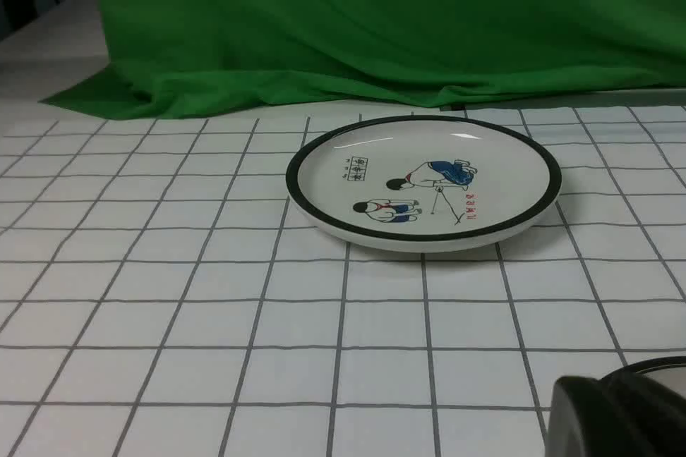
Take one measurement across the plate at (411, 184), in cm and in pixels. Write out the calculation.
Actual span: about 18.4 cm
Edge pixels: (286, 184), (560, 184)
Span in the image = 560 - 286 = 274 px
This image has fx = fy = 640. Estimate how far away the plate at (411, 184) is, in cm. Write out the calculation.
Distance from the camera = focal length * actual span / span in the image = 640 * 18.4 / 274 = 43.0 cm
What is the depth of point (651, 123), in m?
0.549
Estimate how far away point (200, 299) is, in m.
0.374
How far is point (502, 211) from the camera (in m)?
0.426
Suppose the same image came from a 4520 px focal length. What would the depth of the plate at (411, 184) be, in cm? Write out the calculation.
Distance from the camera = focal length * actual span / span in the image = 4520 * 18.4 / 274 = 303.5 cm
